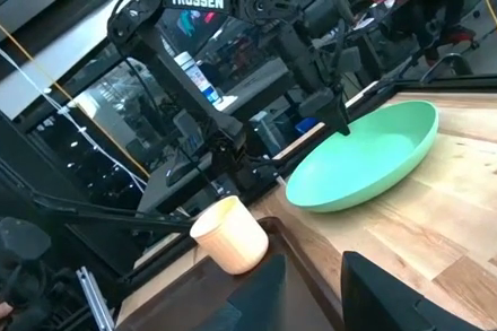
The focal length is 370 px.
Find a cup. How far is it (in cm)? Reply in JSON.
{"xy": [228, 233], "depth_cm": 50.3}
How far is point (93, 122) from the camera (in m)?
3.32
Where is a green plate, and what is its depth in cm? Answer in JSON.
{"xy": [362, 162], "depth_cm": 59.7}
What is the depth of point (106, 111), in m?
3.35
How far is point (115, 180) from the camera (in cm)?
347.7
